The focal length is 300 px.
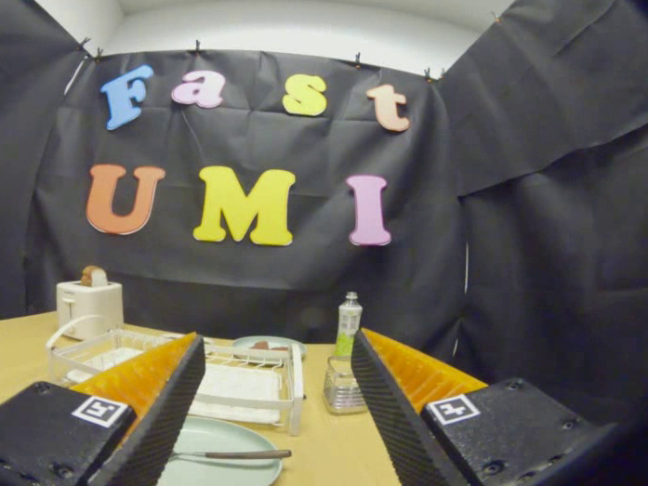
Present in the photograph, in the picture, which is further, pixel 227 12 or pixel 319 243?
pixel 227 12

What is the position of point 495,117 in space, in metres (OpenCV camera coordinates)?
(0.671, -0.508, 0.890)

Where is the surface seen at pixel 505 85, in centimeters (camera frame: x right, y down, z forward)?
(70.8, -62.6, 79.9)

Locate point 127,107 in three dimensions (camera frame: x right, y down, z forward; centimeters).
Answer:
(-78.0, -62.6, 89.8)

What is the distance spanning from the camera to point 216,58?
1024mm

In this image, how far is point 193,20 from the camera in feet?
3.780

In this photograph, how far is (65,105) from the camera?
769 mm

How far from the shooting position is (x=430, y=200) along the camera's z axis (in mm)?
1137

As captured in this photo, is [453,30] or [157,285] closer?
[157,285]

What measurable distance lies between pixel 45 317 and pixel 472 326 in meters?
1.445

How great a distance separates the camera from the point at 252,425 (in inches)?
13.65

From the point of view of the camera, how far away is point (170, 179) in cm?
93.7

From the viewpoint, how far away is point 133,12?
1111 mm

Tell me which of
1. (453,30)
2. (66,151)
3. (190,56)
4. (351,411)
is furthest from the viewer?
(453,30)

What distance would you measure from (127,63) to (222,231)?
1059 mm

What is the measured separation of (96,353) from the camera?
1.471ft

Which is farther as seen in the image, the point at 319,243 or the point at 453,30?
the point at 453,30

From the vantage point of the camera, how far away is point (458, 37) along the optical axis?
138.2 centimetres

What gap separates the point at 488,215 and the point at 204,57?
1.410m

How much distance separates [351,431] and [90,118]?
143.1cm

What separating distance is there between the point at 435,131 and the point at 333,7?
3.872 feet

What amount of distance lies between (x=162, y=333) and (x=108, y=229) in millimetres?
467

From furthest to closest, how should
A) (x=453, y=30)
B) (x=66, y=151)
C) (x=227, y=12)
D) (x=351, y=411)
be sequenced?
(x=453, y=30), (x=227, y=12), (x=66, y=151), (x=351, y=411)
